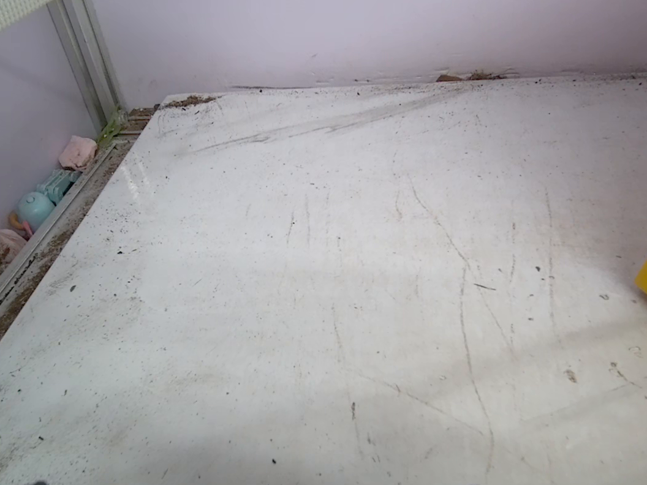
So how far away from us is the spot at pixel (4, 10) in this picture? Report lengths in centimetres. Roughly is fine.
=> 18 cm
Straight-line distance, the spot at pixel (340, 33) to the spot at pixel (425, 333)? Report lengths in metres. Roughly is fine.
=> 0.29 m
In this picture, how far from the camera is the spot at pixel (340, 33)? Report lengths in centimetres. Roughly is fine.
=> 40 cm
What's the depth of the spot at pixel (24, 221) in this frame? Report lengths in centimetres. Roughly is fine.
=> 32 cm
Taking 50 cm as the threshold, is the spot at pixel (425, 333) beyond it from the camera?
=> nope
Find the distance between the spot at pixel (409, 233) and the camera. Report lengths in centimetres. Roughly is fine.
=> 27 cm
